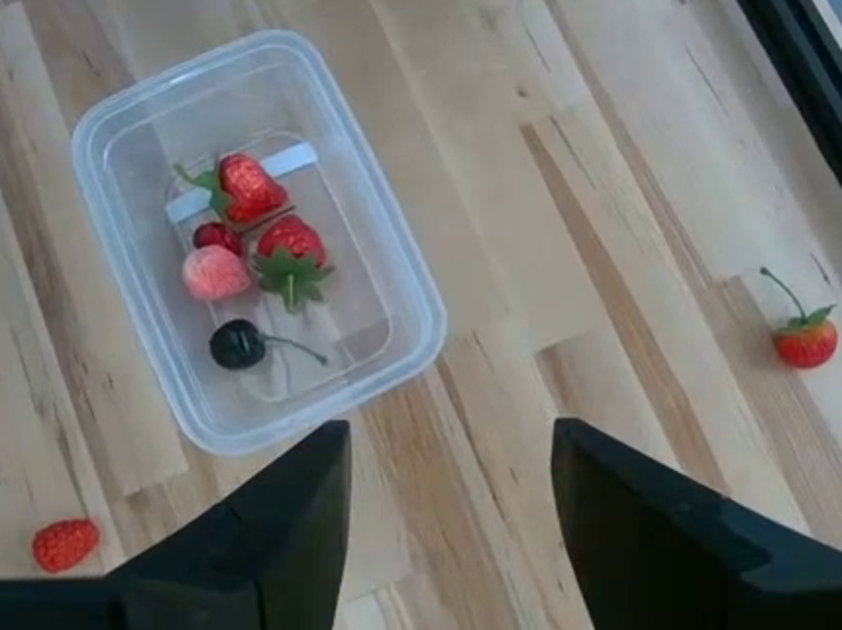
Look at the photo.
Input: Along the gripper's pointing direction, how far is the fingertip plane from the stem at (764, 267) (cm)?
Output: 22.4 cm
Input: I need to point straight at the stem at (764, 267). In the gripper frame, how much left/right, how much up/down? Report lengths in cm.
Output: 17.8 cm to the right; 2.5 cm down
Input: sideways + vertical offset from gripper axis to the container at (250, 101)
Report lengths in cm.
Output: 8.7 cm to the left; 5.5 cm up
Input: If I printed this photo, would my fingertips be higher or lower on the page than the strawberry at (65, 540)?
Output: higher
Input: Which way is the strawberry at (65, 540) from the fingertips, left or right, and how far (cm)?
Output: 16.7 cm to the left
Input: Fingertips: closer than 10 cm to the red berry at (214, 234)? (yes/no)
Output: no
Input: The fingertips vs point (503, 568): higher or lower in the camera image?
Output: higher
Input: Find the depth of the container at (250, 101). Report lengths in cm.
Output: 32.2 cm
